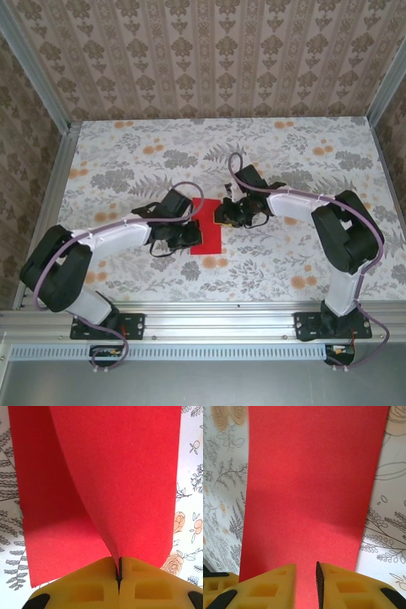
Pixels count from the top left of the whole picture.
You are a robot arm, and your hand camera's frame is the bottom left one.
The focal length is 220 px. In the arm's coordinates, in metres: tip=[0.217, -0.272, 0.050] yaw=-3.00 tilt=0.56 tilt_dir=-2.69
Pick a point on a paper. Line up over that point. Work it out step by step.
Paper: at (113, 435)
Going straight down, the gripper lands at: (85, 533)
Offset right in the image ≈ 0.018 m
Offset up in the image ≈ 0.052 m
Image right, in the arm's axes = (cos(yaw), sin(yaw)) = (cos(-3.00), sin(-3.00)) = (-0.990, -0.141)
Image up, in the arm's axes = (-sin(yaw), cos(yaw)) = (0.141, -0.990)
Move = offset right * image right + offset up * image up = 0.018 * (-0.990, -0.141) + 0.052 * (0.141, -0.990) = (-0.010, -0.054) m
Goal = tip + move = (0.217, -0.272) + (-0.010, -0.054) = (0.207, -0.326) m
Length of the move = sqrt((-0.010)^2 + (-0.054)^2) = 0.055 m
Lined up before moving (within 0.02 m)? 0.055 >= 0.02, so no
